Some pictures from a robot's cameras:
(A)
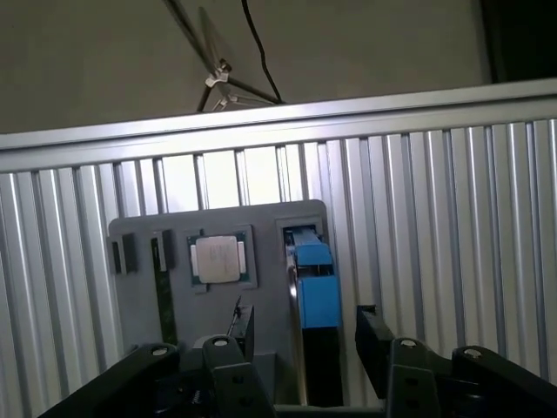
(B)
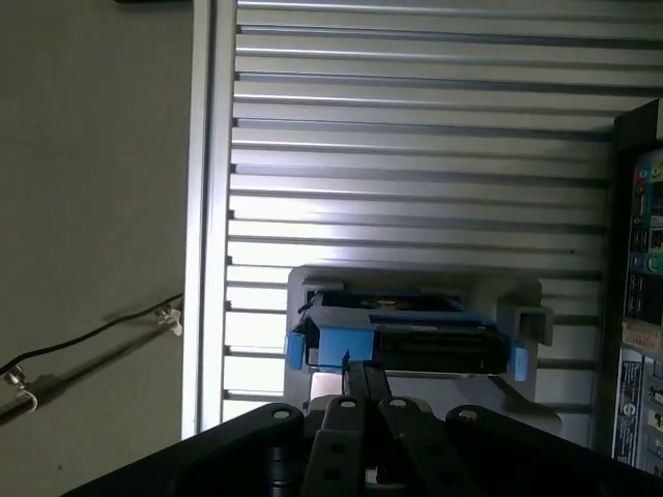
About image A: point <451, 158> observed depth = 13 inches
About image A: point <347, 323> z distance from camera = 13 inches
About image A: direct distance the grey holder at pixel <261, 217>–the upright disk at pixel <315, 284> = 6 inches
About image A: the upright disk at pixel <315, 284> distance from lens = 7 inches
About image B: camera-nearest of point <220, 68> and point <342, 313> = point <342, 313>
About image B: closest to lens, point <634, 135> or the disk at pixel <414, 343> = the disk at pixel <414, 343>
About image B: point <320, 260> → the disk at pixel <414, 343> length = 7 inches
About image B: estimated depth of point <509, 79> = 14 inches
